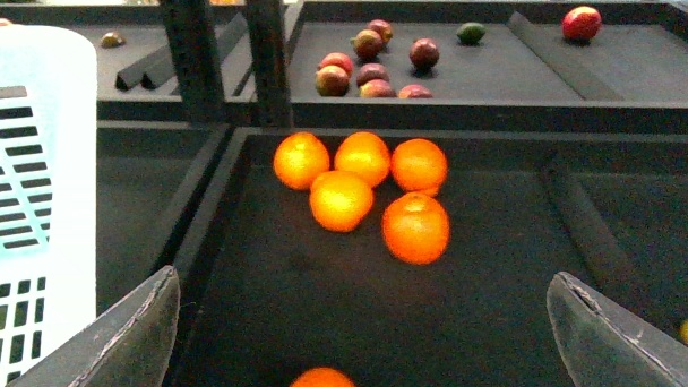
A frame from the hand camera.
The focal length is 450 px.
Q: how far are the fingertips from the basket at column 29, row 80? A rough figure will do. Tell me briefly.
A: That's about 29 cm.
